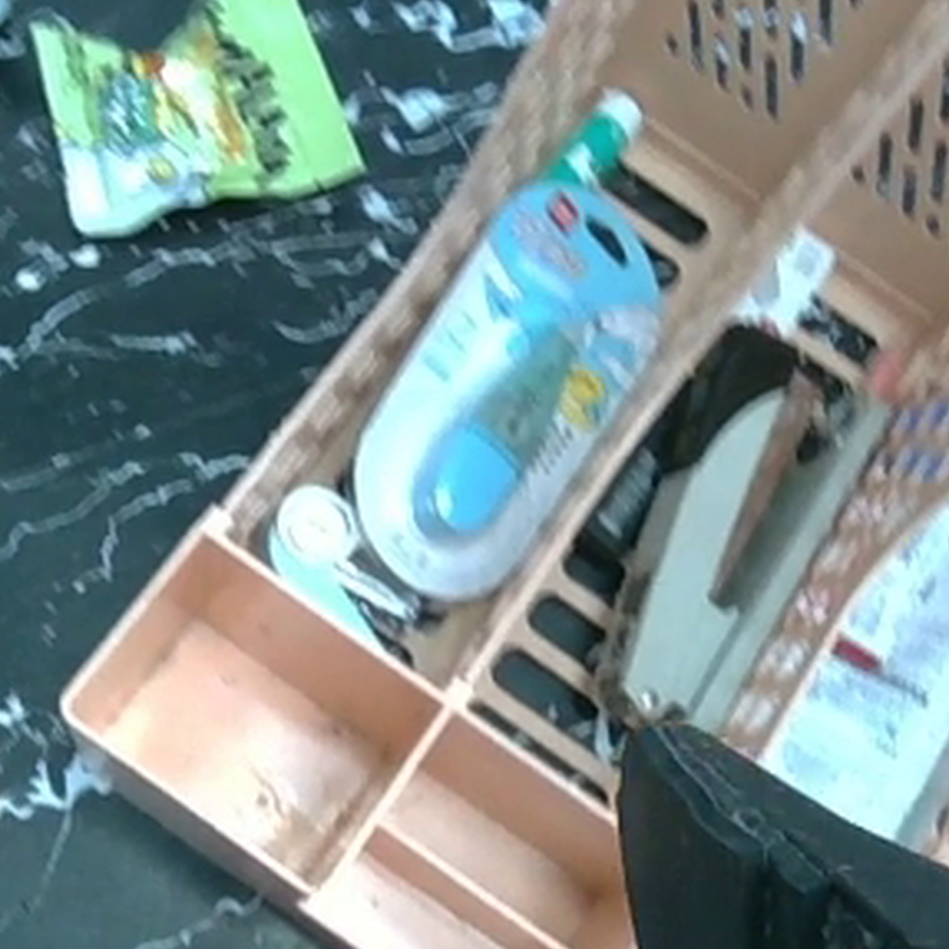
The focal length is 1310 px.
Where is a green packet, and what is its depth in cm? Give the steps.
Location: (229, 110)
Edges: (56, 144), (321, 64)
Apparent size = √((321 - 56)² + (144 - 64)²) = 277 px
True size ≈ 10.1 cm
Distance from the camera = focal length × true size / apparent size = 1310 × 10.1 / 277 = 47.8 cm
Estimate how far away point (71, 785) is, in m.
0.411
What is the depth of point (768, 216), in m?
0.424
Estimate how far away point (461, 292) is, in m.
0.437
